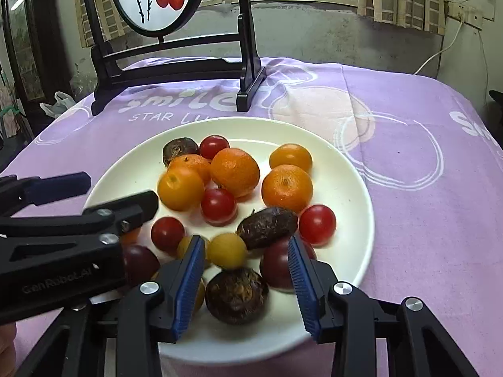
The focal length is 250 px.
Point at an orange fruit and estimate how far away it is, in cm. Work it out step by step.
Position in the image: (286, 187)
Endpoints: (263, 181), (312, 193)
Span in the image = √((312 - 263)² + (193 - 181)²) = 50 px
Actual span ≈ 4.2 cm
Depth = focal length × actual span / span in the image = 250 × 4.2 / 50 = 21.0 cm
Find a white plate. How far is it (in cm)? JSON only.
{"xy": [209, 341], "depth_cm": 13.3}
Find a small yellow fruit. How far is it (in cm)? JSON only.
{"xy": [226, 250], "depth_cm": 15.6}
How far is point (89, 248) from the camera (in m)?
0.074
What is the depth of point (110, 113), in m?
0.424
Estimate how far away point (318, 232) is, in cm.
17.4
